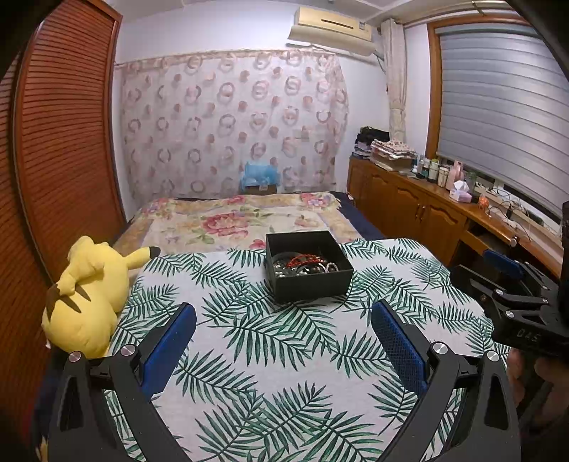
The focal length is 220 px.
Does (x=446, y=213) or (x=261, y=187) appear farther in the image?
(x=261, y=187)

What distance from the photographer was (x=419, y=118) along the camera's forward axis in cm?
156.4

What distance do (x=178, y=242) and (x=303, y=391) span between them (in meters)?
0.971

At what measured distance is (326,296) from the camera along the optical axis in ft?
1.180

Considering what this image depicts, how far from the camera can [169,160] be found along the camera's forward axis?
1.821 meters

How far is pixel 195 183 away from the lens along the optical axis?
2005 mm

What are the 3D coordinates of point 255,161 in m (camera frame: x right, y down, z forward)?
(-0.285, -0.801, 2.067)

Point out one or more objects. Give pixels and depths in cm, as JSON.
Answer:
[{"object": "leaf-print cloth", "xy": [270, 342], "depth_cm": 28.3}]

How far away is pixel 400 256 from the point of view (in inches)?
18.59

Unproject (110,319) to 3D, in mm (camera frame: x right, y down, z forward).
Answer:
(-502, 223, 455)

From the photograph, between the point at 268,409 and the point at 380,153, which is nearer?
the point at 268,409

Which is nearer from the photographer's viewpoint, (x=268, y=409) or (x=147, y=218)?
(x=268, y=409)

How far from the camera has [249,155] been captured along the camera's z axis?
2.021 meters

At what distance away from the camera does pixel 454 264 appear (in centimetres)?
112.0

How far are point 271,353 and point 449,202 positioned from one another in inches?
54.84

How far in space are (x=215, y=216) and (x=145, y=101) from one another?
4.977ft

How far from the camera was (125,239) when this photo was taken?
892 mm

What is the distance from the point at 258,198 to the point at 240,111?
0.998 metres
